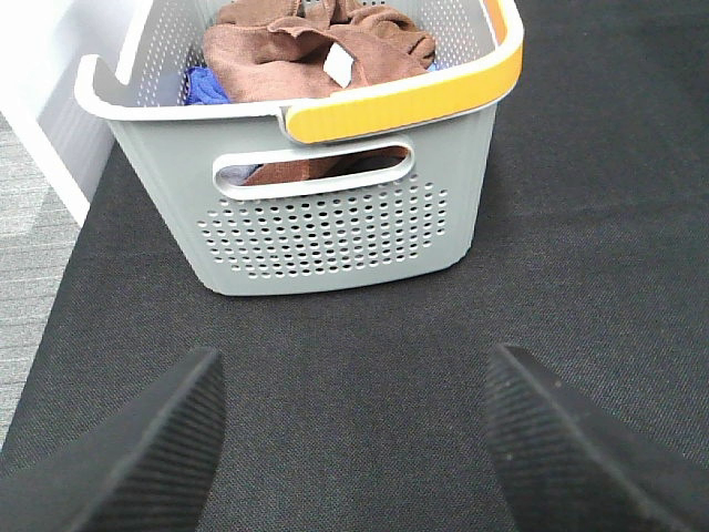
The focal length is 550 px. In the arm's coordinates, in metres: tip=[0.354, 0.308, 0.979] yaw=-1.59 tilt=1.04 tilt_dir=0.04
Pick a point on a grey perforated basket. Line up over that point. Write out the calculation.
Grey perforated basket: pixel (331, 222)
Spot straight below the gripper: below the picture
Offset right in the picture ~ -0.026 m
Offset up in the picture ~ 0.192 m
Picture right, in the arm's axes = (cos(yaw), sin(yaw)) = (cos(-1.59), sin(-1.59)) = (-0.019, -1.000)
Picture up, in the arm's axes = (-sin(yaw), cos(yaw)) = (1.000, -0.019)
Move = offset right * picture right + offset up * picture up = -0.026 * (-0.019, -1.000) + 0.192 * (1.000, -0.019) = (0.192, 0.022) m
Target = tip + move = (0.354, 0.308) + (0.192, 0.022) = (0.546, 0.330) m
Length of the move = sqrt(0.192**2 + 0.022**2) = 0.193 m
Lined up to begin with (within 0.02 m)? 0.193 >= 0.02, so no
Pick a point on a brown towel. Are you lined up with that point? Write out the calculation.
Brown towel: pixel (311, 50)
Spot straight below the gripper: below the picture
Offset right in the picture ~ -0.051 m
Offset up in the picture ~ 0.409 m
Picture right, in the arm's axes = (cos(yaw), sin(yaw)) = (cos(-1.59), sin(-1.59)) = (-0.019, -1.000)
Picture up, in the arm's axes = (-sin(yaw), cos(yaw)) = (1.000, -0.019)
Move = offset right * picture right + offset up * picture up = -0.051 * (-0.019, -1.000) + 0.409 * (1.000, -0.019) = (0.410, 0.043) m
Target = tip + move = (0.354, 0.308) + (0.410, 0.043) = (0.764, 0.351) m
Length of the move = sqrt(0.410**2 + 0.043**2) = 0.412 m
Lined up (within 0.02 m)? 0.412 >= 0.02, so no
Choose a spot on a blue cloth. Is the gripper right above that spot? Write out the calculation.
Blue cloth: pixel (203, 87)
Spot straight below the gripper: below the picture
Offset right in the picture ~ -0.151 m
Offset up in the picture ~ 0.376 m
Picture right, in the arm's axes = (cos(yaw), sin(yaw)) = (cos(-1.59), sin(-1.59)) = (-0.019, -1.000)
Picture up, in the arm's axes = (-sin(yaw), cos(yaw)) = (1.000, -0.019)
Move = offset right * picture right + offset up * picture up = -0.151 * (-0.019, -1.000) + 0.376 * (1.000, -0.019) = (0.379, 0.144) m
Target = tip + move = (0.354, 0.308) + (0.379, 0.144) = (0.733, 0.452) m
Length of the move = sqrt(0.379**2 + 0.144**2) = 0.405 m
Lined up (within 0.02 m)? 0.405 >= 0.02, so no
